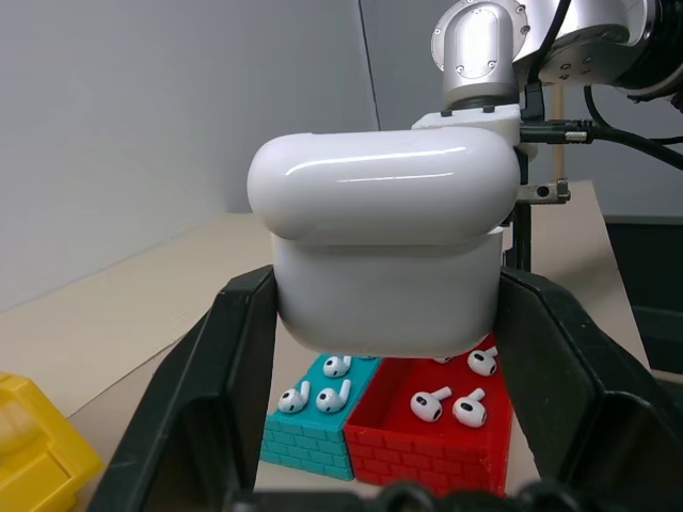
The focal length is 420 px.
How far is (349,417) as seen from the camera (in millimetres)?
216

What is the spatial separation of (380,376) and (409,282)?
0.173 m

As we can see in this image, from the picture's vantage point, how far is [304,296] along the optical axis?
0.306 feet

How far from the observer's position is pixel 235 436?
0.211 ft

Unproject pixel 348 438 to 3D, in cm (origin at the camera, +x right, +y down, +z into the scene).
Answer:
(0.4, 9.0, 20.8)

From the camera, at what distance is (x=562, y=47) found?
0.825 feet

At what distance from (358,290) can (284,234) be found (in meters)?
0.021

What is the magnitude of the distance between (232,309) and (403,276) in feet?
0.116

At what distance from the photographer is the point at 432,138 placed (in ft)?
0.250

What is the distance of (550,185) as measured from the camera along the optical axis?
25.0cm

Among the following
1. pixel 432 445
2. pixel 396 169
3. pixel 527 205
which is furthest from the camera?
pixel 527 205

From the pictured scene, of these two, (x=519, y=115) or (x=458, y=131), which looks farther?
(x=519, y=115)

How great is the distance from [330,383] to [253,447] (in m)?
0.219

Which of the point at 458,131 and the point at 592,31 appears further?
the point at 592,31

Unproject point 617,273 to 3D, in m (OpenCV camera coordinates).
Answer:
(0.247, 0.014, 0.371)

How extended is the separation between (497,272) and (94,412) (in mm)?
332

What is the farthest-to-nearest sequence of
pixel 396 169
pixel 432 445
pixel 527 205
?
pixel 527 205, pixel 432 445, pixel 396 169

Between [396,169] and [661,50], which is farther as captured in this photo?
[661,50]

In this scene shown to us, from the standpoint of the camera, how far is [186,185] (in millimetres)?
891

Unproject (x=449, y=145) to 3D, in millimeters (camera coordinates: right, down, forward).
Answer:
(19, -20, 74)

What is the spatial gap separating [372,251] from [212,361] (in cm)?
3.9

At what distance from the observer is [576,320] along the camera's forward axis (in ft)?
0.231

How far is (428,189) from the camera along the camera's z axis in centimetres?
7.3
